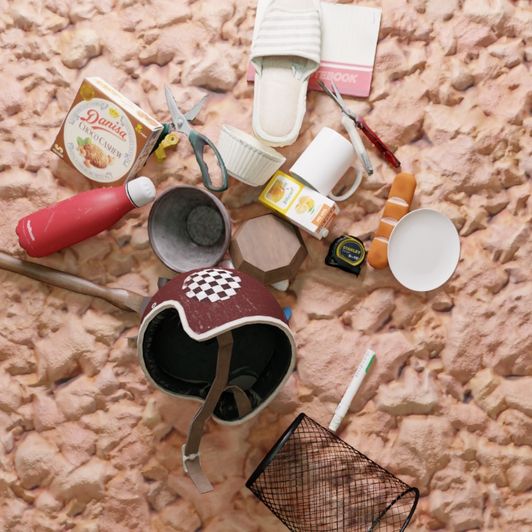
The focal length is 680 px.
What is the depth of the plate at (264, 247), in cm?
110.4
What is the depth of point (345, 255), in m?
1.102
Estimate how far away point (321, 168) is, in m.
1.075
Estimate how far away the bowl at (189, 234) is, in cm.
110.2
